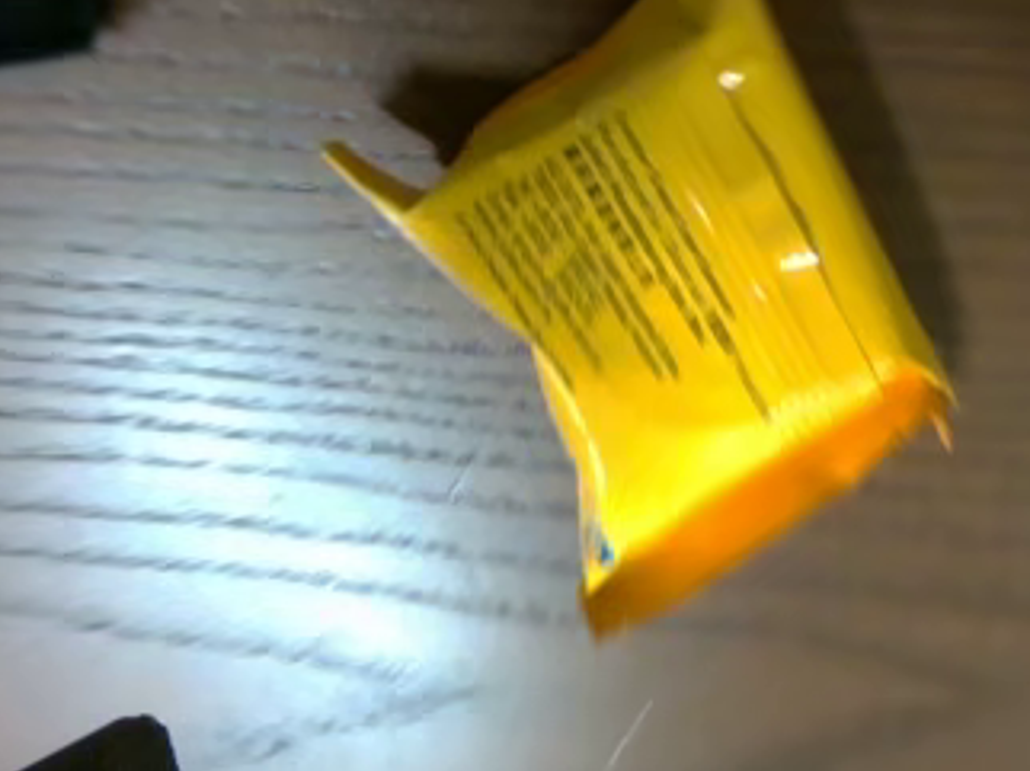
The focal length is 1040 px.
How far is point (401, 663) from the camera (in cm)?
16.8
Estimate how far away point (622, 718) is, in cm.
17.5
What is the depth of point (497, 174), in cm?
11.2
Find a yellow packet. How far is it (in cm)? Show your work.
Position in the image: (638, 215)
Edge pixels: (572, 63), (821, 503)
Apparent size = √((821 - 572)² + (503 - 63)²) = 506 px
Actual size ≈ 6.1 cm
Distance = focal length · actual size / apparent size = 1040 · 6.1 / 506 = 12.5 cm
